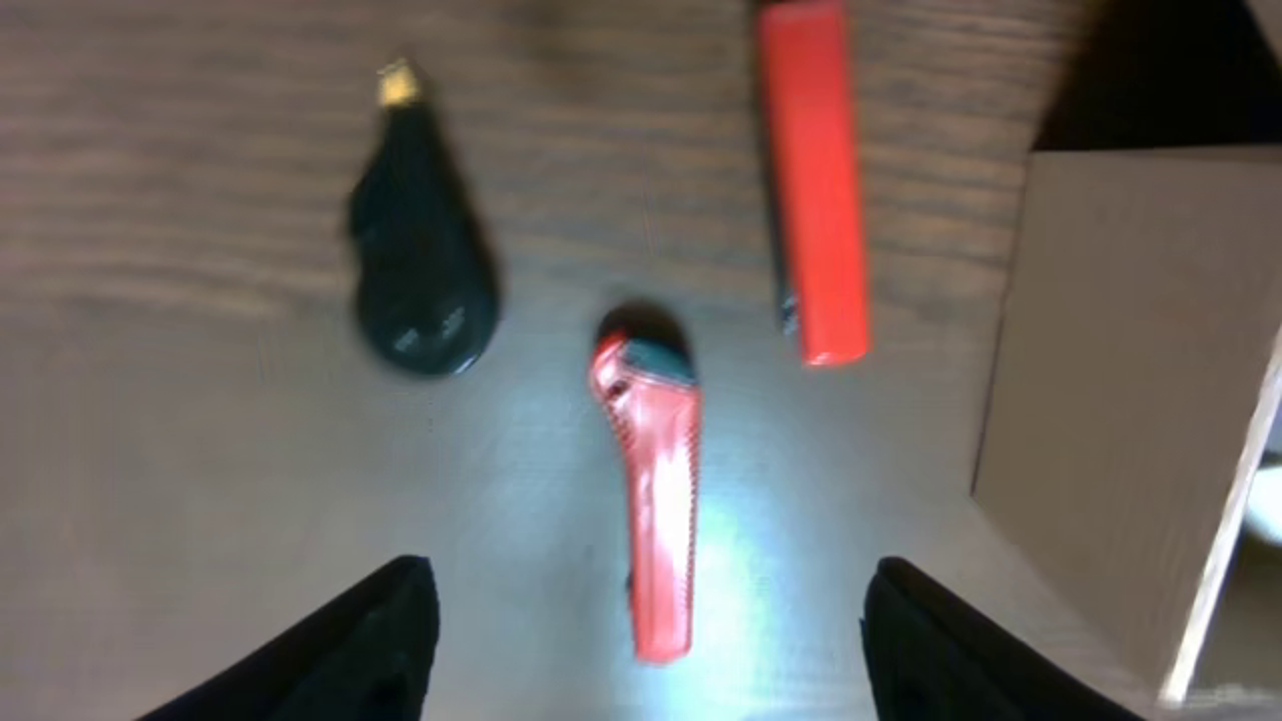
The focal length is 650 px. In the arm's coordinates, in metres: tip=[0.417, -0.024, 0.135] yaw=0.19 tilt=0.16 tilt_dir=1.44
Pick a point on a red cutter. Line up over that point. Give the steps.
Red cutter: pixel (644, 381)
Where the gripper would land: (624, 346)
Offset right in the picture ≈ 0.007 m
Offset up in the picture ≈ -0.012 m
Picture right, in the arm's axes = (cos(yaw), sin(yaw)) = (cos(0.19), sin(0.19)) = (0.982, 0.189)
Picture up, in the arm's axes = (-sin(yaw), cos(yaw)) = (-0.189, 0.982)
Move = offset right × picture right + offset up × picture up = 0.007 × (0.982, 0.189) + (-0.012) × (-0.189, 0.982) = (0.009, -0.010) m
Goal = tip + move = (0.417, -0.024) + (0.009, -0.010) = (0.426, -0.034) m
Length of the move = √(0.009² + (-0.010)²) = 0.013 m
Lined up already (within 0.02 m)? 0.013 < 0.02, so yes
